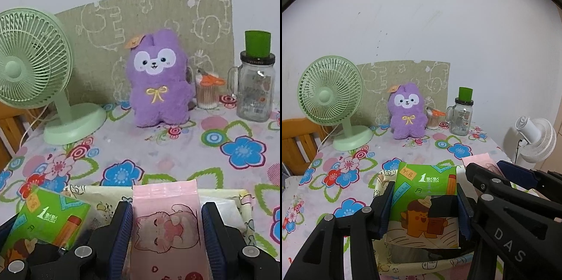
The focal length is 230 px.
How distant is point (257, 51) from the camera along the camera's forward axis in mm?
366

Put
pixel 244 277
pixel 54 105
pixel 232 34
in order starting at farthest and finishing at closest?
pixel 54 105, pixel 232 34, pixel 244 277

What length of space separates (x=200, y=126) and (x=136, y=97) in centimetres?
15.0

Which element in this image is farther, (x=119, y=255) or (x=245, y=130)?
(x=245, y=130)

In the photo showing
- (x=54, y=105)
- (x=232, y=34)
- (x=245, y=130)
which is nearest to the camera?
(x=245, y=130)

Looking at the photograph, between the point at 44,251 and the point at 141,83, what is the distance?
420mm

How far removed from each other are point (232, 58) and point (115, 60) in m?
0.30

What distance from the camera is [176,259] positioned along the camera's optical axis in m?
0.10

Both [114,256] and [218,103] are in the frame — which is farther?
[218,103]

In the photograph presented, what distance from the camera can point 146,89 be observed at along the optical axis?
0.47 m

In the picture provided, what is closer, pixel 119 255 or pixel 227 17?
pixel 119 255

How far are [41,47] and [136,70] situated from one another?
212 mm

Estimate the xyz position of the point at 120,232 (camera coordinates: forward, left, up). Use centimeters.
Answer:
(9.5, 1.0, -4.1)

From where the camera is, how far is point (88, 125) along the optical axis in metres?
0.54

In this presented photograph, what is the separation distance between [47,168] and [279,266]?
18.37 inches

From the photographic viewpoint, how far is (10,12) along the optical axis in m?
0.32

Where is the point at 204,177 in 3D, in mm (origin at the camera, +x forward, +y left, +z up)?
(352, -103, -60)

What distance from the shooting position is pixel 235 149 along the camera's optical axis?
0.39m

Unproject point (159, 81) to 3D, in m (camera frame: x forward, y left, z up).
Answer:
(0.462, -0.038, 0.122)

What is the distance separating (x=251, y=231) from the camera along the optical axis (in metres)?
0.16

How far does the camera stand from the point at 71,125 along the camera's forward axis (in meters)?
0.54

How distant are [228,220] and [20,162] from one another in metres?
0.49

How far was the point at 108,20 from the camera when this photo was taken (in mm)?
516
